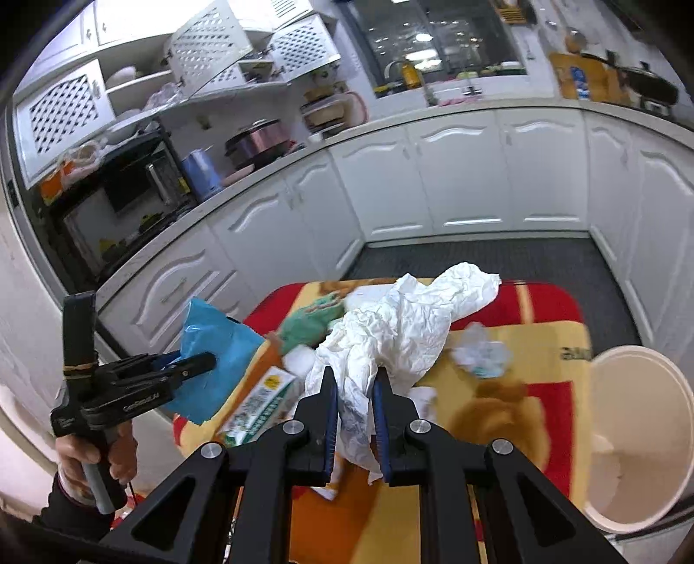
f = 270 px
**Question:** Does this frame include the small crumpled wad? Answer in JSON.
**Answer:** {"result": true}

